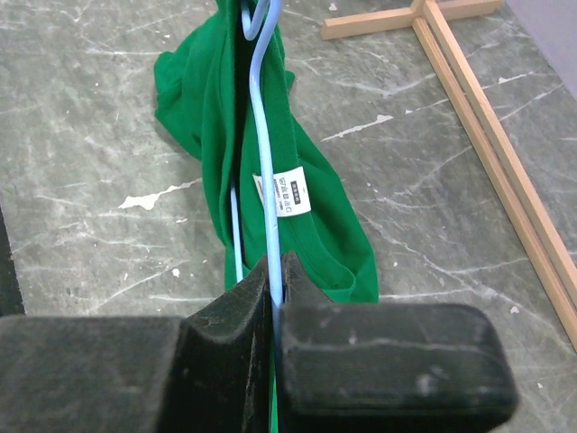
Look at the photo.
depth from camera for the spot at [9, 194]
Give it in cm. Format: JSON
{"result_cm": 34.6}
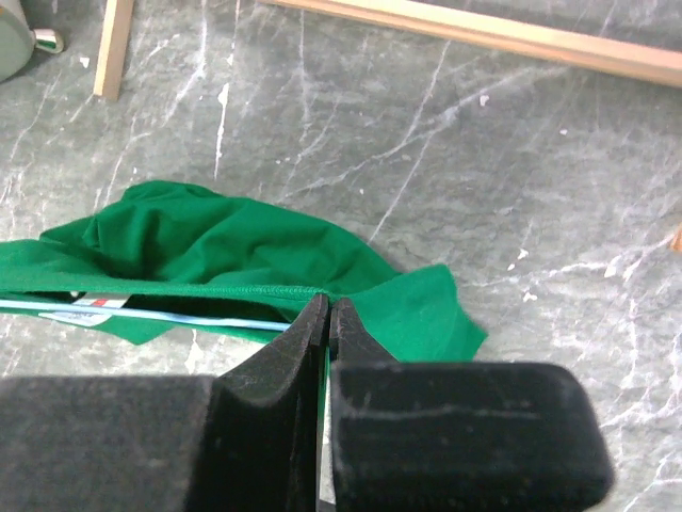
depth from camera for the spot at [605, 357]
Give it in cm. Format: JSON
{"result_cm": 38.9}
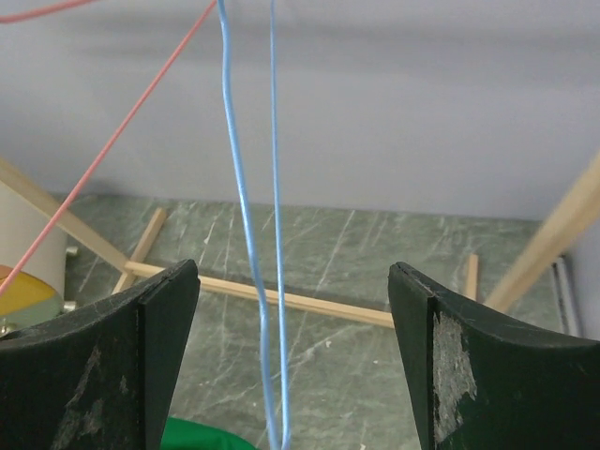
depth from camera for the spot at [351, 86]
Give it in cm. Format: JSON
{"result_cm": 46.8}
